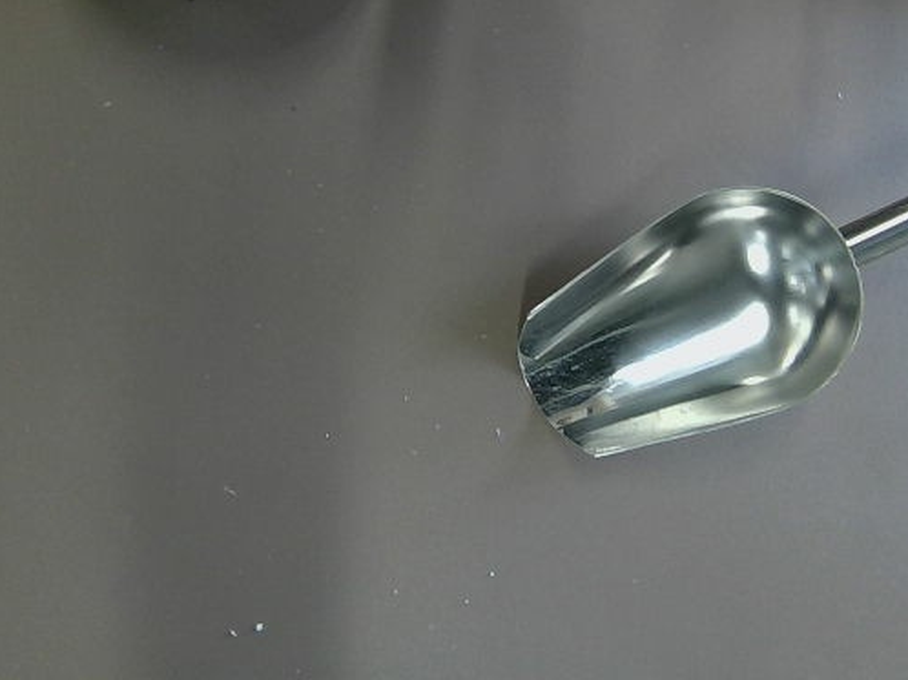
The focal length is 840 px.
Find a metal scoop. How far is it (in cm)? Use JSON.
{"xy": [699, 321], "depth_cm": 36.7}
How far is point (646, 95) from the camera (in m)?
0.39
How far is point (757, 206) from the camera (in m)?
0.36
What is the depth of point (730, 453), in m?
0.39
